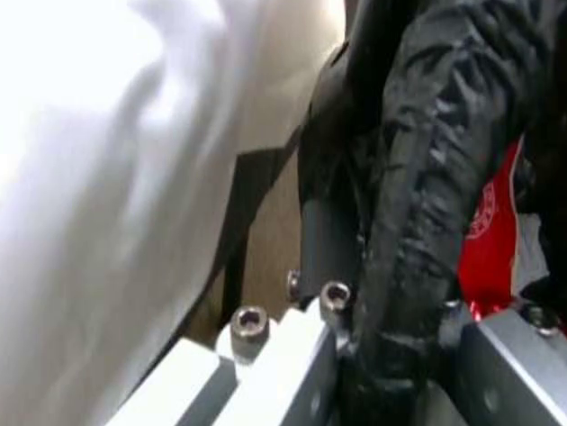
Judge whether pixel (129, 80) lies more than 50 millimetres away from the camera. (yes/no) Yes.
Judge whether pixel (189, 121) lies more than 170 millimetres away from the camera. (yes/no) No.
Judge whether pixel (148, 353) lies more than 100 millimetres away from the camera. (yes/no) Yes.
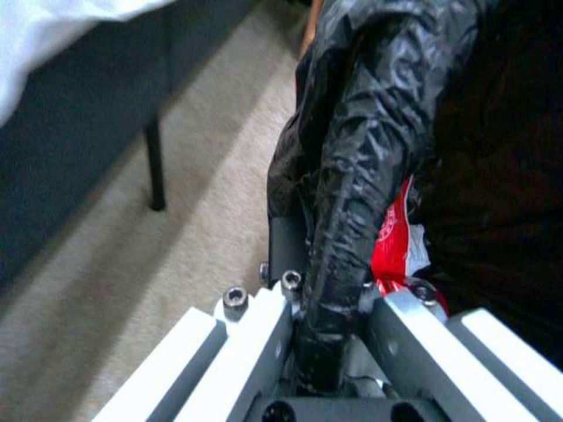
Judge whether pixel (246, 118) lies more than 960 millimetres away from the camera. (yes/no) No.
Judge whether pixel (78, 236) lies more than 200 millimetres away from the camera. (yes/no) Yes.
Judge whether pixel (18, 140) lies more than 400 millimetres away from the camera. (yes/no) No.
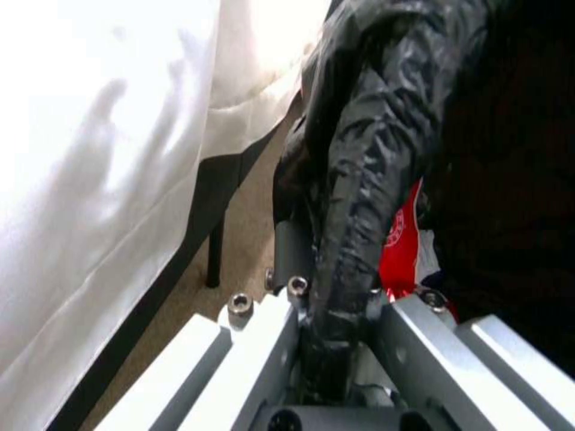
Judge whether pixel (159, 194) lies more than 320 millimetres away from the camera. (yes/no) No.
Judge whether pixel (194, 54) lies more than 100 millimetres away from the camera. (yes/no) Yes.
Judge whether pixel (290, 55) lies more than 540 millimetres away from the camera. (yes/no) No.
